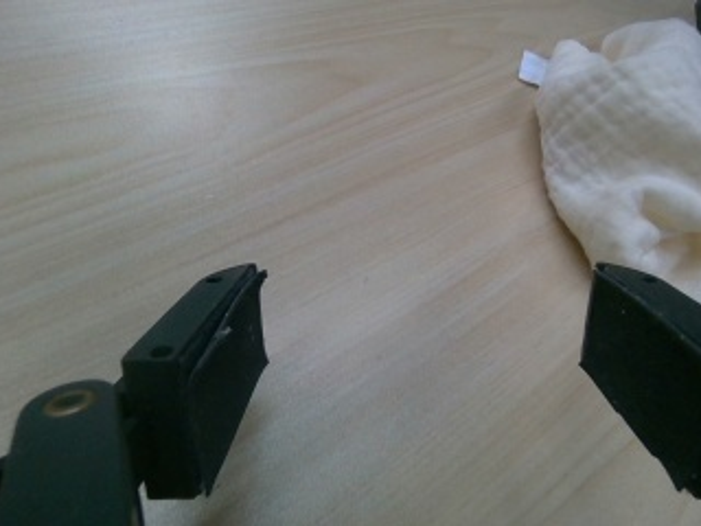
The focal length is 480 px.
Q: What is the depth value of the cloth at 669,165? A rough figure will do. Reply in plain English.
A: Somewhere near 0.16 meters.
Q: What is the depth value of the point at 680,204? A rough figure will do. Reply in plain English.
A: Somewhere near 0.16 meters.
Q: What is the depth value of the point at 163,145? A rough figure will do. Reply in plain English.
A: Somewhere near 0.16 meters.
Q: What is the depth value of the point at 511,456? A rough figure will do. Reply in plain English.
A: Somewhere near 0.12 meters.
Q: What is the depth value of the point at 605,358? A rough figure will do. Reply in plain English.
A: Somewhere near 0.09 meters.
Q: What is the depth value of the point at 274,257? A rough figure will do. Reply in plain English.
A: Somewhere near 0.15 meters.
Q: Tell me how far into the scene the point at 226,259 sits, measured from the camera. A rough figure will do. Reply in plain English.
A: Estimated at 0.14 meters.
